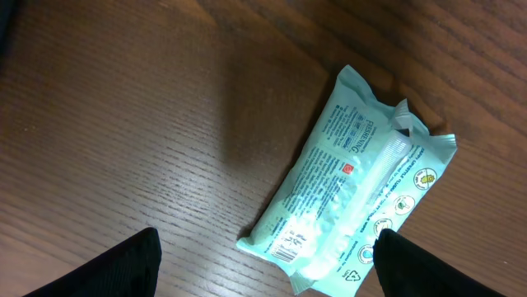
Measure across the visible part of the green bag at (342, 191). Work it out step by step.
True span ≈ 7.4 cm
Opposite edges: (295, 163), (400, 226)
Span in the image = sqrt((400 - 295)^2 + (226 - 163)^2) = 122 px
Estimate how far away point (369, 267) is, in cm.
16.6
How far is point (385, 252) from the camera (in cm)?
8.7
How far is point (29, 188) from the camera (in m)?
0.171
